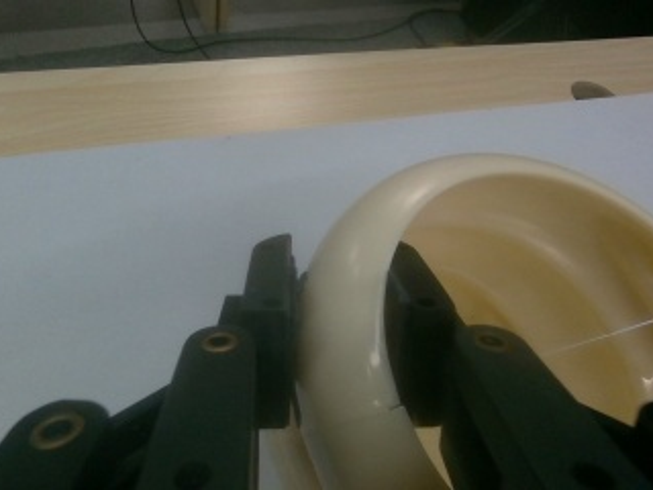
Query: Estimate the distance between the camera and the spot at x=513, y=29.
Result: roughly 1.45 m
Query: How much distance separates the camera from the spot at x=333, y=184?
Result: roughly 0.27 m
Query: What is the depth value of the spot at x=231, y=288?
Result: roughly 0.22 m
